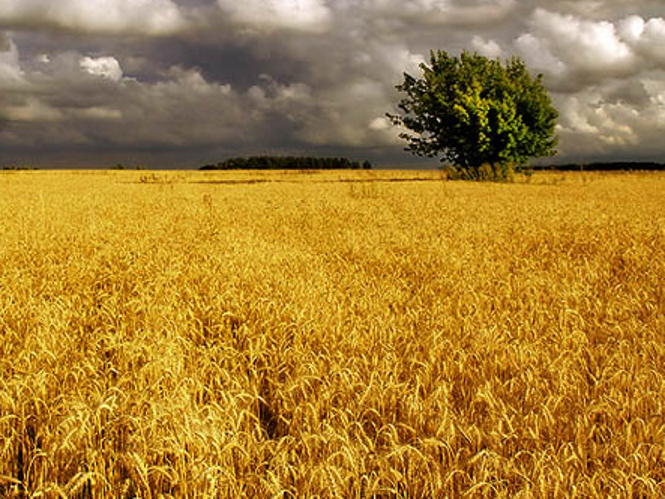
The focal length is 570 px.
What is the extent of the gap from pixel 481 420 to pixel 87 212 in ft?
54.4

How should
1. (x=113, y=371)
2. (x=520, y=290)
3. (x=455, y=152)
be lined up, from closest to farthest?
(x=113, y=371)
(x=520, y=290)
(x=455, y=152)

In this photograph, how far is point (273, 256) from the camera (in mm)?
9745

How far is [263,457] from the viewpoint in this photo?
3.57 meters

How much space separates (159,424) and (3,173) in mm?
79697

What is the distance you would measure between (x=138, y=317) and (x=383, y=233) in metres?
8.14

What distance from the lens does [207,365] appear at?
15.4 feet

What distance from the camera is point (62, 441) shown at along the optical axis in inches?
129

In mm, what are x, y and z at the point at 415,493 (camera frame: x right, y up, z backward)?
(423, -1292, -3224)

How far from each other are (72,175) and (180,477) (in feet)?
259

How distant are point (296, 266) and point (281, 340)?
3691 millimetres

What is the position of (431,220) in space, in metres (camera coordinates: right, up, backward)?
(2.72, 0.85, -16.43)

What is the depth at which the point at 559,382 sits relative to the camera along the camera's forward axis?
4.55m

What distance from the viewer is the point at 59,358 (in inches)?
185

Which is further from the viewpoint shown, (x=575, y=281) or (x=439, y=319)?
(x=575, y=281)

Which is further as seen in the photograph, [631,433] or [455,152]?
[455,152]

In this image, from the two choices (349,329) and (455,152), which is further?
(455,152)

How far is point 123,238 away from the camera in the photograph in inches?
463

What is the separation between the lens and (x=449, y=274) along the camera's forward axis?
867 cm

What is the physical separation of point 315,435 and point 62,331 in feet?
10.3

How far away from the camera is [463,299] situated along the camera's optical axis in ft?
23.3

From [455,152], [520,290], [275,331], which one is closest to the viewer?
[275,331]

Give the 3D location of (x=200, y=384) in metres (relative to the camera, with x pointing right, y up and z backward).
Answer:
(-0.96, -0.96, -4.09)
